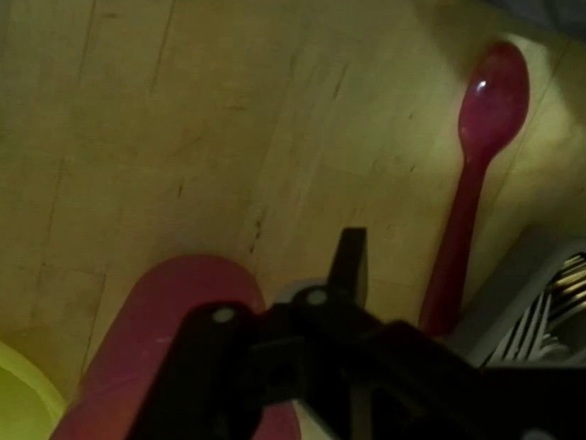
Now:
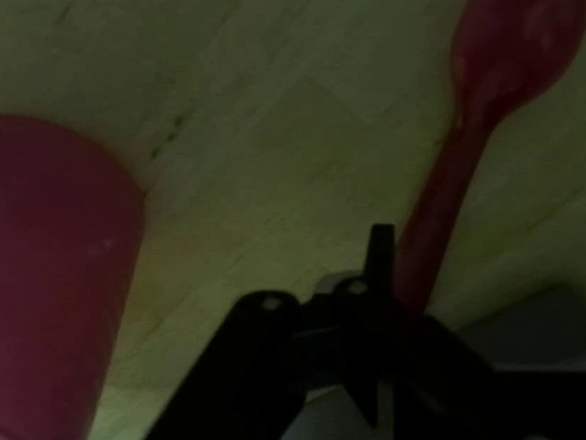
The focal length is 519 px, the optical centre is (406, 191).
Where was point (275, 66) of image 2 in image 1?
[301, 167]
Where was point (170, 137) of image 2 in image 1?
[257, 235]
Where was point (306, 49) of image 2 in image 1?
[314, 150]
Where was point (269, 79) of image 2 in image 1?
[300, 176]
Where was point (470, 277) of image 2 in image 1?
[475, 245]
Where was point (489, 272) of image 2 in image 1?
[485, 236]
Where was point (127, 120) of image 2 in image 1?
[230, 235]
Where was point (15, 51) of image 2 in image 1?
[160, 222]
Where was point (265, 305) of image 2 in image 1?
on the gripper
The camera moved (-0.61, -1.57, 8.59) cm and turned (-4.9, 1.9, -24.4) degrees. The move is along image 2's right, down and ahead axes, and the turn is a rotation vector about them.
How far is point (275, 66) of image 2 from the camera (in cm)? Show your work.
Match in image 1: (301, 167)
Lens distortion: small
With the camera's turn undone = (301, 167) rotated by (4.9, -1.9, 24.4) degrees = (311, 77)
Disparity in x = 311 - 275 = 36 px
Pixels from centre = 311 - 406 = -95 px
Depth = (focal length * move right - pixels from centre * move ahead) / disparity = (519 * (-0.61) - (-95) * 8.59) / 36 = (-316.59 - (-816.05)) / 36 = 499.46 / 36 = 13.9 cm
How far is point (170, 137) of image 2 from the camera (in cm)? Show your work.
Match in image 1: (257, 235)
Lens distortion: small
With the camera's turn undone = (257, 235) rotated by (4.9, -1.9, 24.4) degrees = (243, 122)
Disparity in x = 243 - 170 = 73 px
Pixels from centre = 243 - 406 = -163 px
Depth = (focal length * move right - pixels from centre * move ahead) / disparity = (519 * (-0.61) - (-163) * 8.59) / 73 = (-316.59 - (-1400.17)) / 73 = 1083.58 / 73 = 14.8 cm
